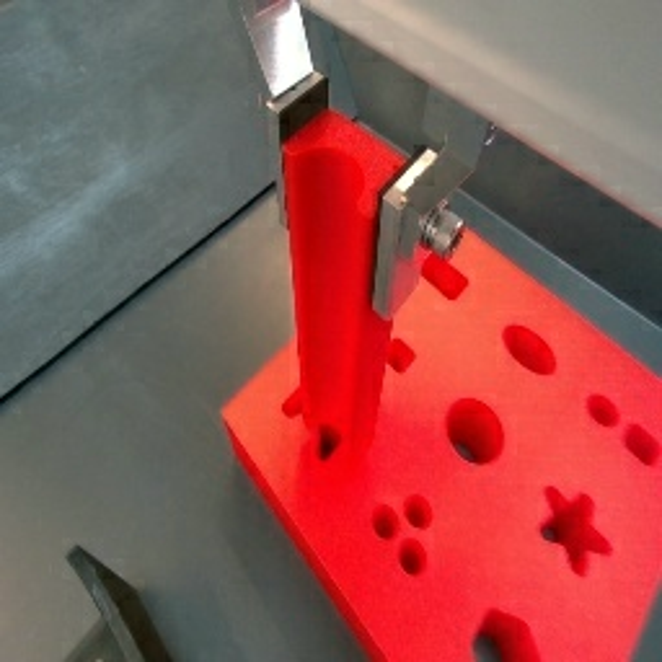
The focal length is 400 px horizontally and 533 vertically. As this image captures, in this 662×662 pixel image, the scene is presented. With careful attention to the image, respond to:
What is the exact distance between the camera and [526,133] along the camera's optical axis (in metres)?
0.072

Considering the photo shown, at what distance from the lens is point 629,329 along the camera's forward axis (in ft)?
1.133

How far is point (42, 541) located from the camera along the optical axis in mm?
270

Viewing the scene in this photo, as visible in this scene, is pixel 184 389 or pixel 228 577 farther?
pixel 184 389

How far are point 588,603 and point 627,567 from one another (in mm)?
29

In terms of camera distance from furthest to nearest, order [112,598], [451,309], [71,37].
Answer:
[71,37] > [451,309] > [112,598]

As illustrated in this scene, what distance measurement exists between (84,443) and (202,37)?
0.311 meters

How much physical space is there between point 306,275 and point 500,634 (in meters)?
0.194

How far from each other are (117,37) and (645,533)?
0.490 meters

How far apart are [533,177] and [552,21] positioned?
0.360m

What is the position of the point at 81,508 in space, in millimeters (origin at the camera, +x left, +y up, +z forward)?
(170, -93, 280)

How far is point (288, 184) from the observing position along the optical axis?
12.7 cm

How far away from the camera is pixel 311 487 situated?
23.7 cm

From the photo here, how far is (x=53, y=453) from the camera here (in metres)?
0.299

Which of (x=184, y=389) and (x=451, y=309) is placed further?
(x=184, y=389)

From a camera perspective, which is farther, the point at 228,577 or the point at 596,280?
the point at 596,280

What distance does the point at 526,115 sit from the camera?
0.070 meters

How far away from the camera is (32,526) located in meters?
0.275

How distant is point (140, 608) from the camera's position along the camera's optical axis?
24.1 cm

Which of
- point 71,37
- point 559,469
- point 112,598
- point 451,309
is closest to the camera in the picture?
point 112,598

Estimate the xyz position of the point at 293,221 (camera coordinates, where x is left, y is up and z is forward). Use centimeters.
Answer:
(1.0, 2.8, 13.6)

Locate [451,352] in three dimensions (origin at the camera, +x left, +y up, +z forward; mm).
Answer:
(-88, -12, 279)
